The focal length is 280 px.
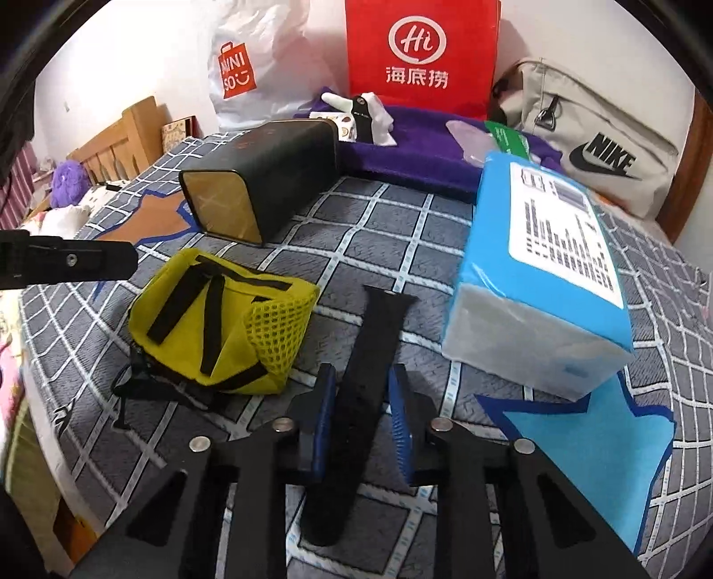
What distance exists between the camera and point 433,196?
0.739 ft

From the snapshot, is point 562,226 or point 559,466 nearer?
point 559,466

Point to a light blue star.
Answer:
(592,450)

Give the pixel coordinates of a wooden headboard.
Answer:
[120, 141]

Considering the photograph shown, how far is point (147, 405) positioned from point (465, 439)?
0.156 meters

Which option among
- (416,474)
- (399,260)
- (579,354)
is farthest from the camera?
(399,260)

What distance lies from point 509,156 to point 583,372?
158mm

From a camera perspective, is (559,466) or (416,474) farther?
(559,466)

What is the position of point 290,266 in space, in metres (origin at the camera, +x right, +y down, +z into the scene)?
(-0.046, -0.023, 0.170)

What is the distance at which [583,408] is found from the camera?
104 mm

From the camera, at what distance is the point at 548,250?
3.85 inches

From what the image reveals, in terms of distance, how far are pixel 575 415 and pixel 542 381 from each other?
32 millimetres

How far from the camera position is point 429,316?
0.480 ft

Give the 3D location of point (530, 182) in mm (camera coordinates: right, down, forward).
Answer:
(106, -76, 137)

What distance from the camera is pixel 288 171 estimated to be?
0.174 meters

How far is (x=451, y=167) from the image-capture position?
201mm

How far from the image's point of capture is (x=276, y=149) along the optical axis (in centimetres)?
15.9

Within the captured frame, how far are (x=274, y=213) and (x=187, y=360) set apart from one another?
11.5cm

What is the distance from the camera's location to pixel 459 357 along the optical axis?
0.409 feet
